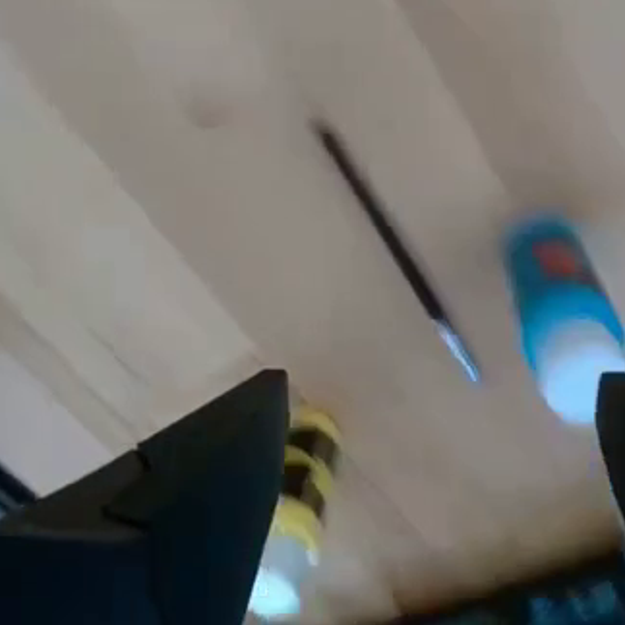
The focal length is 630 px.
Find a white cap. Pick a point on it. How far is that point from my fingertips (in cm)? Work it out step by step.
Where the fingertips would meet: at (450, 398), depth ≈ 10.9 cm
White cap: at (579, 355), depth ≈ 18.6 cm
Forward = object depth - fingertip depth = 18.6 - 10.9 = 7.7 cm
Right of the fingertips ≈ 4.6 cm
Down from the fingertips ≈ 0.0 cm
Distance = sqrt(forward^2 + right^2 + down^2) = sqrt(7.7^2 + 4.6^2 + 0.0^2) = 9.0 cm
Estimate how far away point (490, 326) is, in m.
0.297
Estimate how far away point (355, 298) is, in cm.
29.5
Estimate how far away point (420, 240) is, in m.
0.278
